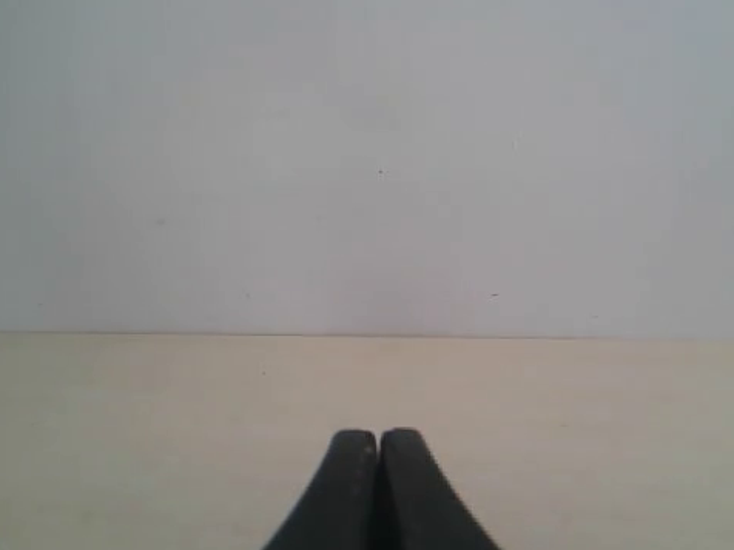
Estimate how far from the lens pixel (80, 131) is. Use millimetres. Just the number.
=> 729
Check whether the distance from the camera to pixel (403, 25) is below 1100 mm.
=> yes
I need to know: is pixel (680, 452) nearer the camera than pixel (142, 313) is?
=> yes
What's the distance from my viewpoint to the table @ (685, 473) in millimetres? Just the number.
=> 500
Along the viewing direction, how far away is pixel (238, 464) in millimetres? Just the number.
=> 575
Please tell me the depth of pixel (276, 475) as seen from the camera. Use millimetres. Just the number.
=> 556
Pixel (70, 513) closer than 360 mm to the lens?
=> no
